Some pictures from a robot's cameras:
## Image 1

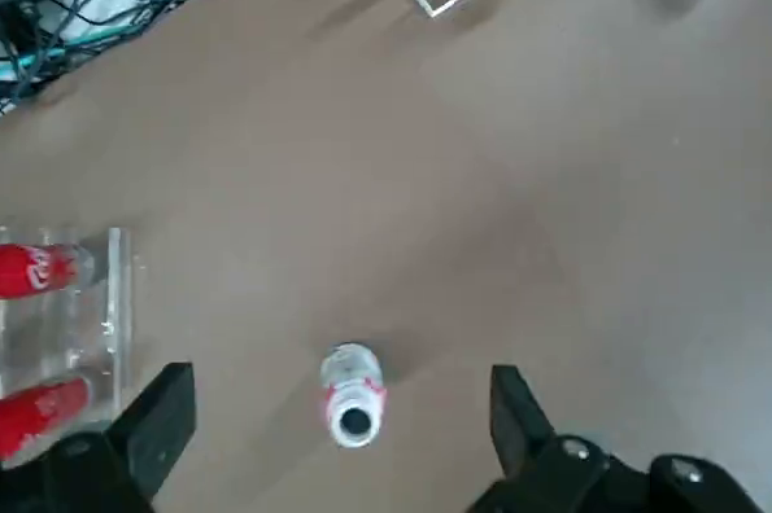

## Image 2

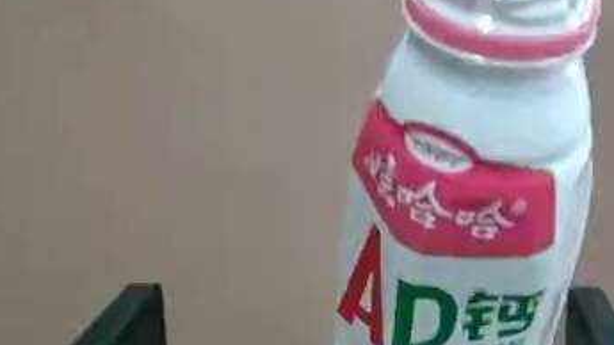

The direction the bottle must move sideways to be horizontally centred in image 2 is left.
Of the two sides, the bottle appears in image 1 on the left.
